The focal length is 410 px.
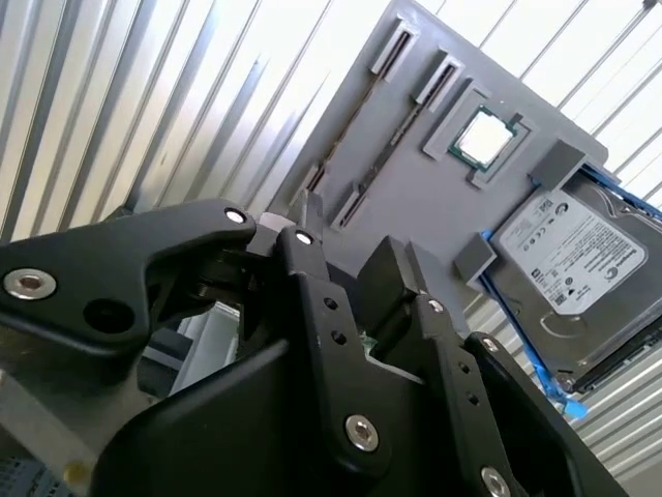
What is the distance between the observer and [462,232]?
345mm

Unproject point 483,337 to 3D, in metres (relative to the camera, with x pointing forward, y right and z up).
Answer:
(0.118, 0.044, -0.026)

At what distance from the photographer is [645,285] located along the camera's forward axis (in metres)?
0.216

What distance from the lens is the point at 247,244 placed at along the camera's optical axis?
0.344 feet

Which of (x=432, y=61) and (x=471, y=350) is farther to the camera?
(x=432, y=61)

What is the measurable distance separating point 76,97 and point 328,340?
31.8 centimetres

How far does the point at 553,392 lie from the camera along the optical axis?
23.7cm

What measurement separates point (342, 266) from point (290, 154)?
10.7 centimetres

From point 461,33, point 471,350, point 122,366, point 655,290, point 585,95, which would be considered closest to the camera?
point 122,366

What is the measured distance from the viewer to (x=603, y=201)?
10.28 inches

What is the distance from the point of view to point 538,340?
0.851ft

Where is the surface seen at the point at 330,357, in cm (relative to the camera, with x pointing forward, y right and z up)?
(7.3, 0.0, -2.0)

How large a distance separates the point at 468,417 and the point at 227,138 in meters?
0.283

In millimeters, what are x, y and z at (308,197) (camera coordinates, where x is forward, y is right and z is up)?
(144, -7, 18)

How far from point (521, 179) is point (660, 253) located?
0.406 ft

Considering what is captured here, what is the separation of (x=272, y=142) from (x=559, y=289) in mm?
226

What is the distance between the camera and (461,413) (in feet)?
0.253

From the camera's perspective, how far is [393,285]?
12.8 cm

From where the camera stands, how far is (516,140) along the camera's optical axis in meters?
0.298

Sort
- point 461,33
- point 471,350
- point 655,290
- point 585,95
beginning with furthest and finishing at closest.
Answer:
point 585,95 → point 461,33 → point 655,290 → point 471,350

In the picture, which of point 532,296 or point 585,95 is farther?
point 585,95

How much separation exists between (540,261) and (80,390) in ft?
0.957

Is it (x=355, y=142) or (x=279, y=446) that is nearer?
(x=279, y=446)
